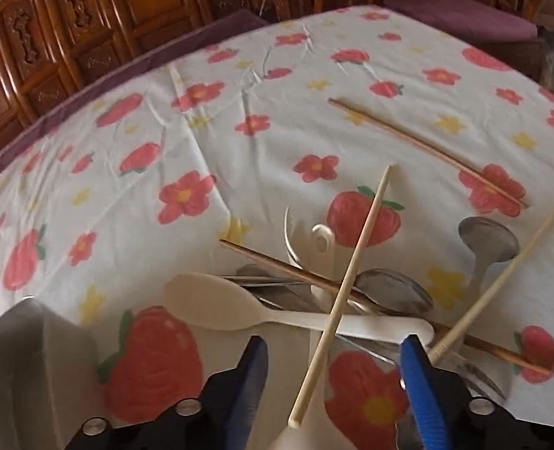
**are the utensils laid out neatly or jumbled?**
They're jumbled, with several crossing over each other in a loose pile.

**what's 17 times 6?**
17 times 6 is 102.

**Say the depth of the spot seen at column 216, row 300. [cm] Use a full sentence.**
The camera sees the spot seen at column 216, row 300 at a depth of 19.2 cm.

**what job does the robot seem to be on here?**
It looks like it's picking up or sorting the utensils on the table.

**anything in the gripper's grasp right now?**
Doesn't look like it, jaws are open

